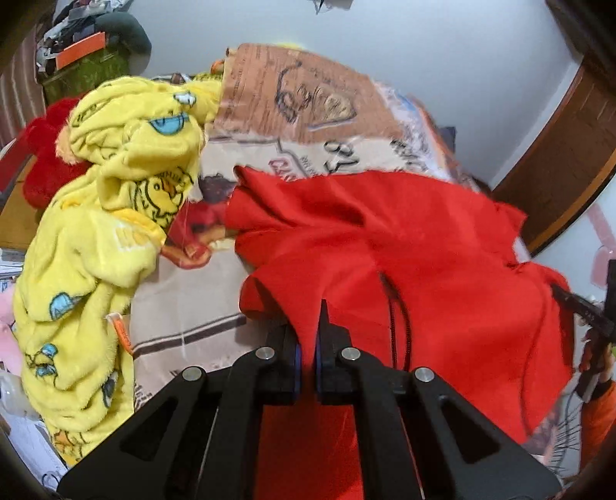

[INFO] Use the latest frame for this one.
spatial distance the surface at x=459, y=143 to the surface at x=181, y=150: 1944 mm
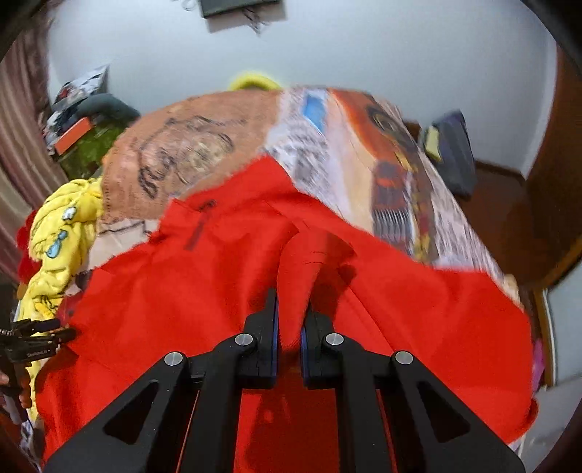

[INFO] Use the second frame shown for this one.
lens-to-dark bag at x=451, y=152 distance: 875 mm
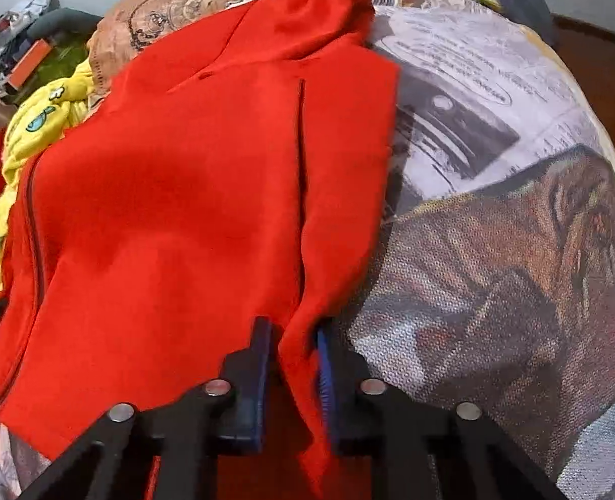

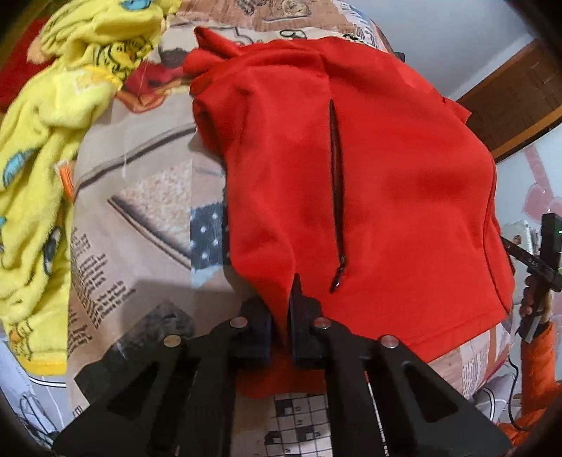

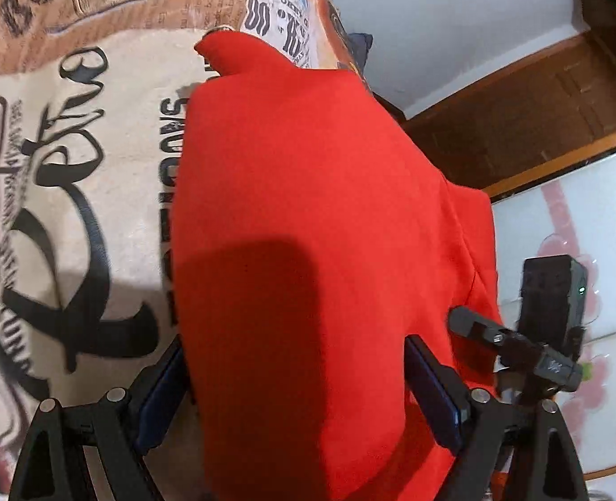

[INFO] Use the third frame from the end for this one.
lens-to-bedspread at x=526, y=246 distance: 111 mm
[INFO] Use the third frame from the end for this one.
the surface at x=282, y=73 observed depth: 158 mm
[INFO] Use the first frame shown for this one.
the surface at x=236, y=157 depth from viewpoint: 373 mm
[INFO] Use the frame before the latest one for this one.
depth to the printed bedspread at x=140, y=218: 135 mm
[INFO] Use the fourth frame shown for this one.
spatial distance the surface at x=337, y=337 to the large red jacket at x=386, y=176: 128 mm
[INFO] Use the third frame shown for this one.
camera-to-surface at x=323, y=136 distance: 135 mm
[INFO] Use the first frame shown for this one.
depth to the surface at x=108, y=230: 175 mm
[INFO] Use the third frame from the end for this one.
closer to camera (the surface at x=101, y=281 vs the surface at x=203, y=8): the surface at x=101, y=281
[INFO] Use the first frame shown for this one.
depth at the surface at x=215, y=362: 175 mm
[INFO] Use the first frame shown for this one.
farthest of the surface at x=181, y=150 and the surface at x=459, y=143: the surface at x=459, y=143
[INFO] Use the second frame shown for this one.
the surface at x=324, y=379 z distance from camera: 65 mm
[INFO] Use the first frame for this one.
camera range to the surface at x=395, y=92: 581 mm
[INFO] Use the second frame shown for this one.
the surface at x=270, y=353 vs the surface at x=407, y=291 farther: the surface at x=407, y=291
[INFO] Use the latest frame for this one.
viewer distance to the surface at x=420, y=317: 124 mm
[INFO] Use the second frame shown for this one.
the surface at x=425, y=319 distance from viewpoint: 141 mm
